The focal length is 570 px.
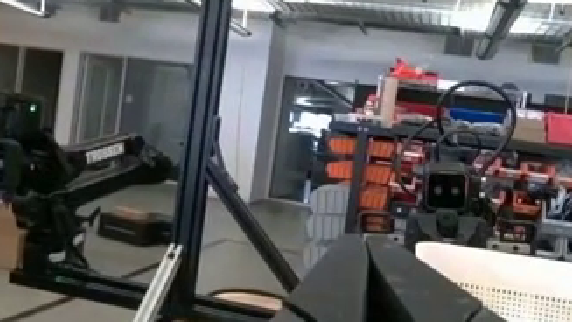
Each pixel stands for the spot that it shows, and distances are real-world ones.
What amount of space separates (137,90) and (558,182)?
11.167ft

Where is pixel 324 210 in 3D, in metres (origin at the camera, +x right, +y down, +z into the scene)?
(0.183, 0.234, 2.665)

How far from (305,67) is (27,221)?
12.998 ft

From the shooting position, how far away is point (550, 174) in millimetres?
2016

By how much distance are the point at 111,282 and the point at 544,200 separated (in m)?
1.71

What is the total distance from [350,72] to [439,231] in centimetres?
414.5

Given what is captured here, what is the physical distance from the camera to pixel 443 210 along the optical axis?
586mm

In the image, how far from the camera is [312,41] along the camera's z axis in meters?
4.67

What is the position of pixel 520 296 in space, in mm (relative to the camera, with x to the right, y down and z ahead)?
(167, 96, 397)

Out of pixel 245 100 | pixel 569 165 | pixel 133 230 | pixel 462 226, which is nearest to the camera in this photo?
pixel 462 226

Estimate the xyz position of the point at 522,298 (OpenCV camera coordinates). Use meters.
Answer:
(0.168, 0.097, 0.396)

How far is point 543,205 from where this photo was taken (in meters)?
2.06

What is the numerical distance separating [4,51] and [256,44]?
6.588ft

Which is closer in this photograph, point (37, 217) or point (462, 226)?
point (462, 226)

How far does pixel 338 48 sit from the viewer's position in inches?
182.38

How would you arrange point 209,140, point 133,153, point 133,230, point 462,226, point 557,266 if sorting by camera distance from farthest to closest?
point 133,230 → point 133,153 → point 209,140 → point 462,226 → point 557,266

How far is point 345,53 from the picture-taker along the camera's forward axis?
462.0cm

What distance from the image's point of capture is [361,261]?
9.0 cm

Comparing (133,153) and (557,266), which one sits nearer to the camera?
(557,266)

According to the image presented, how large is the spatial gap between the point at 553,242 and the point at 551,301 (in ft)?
6.32

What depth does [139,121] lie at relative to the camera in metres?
4.55

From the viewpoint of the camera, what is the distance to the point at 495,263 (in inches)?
15.88

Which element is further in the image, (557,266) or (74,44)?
(74,44)
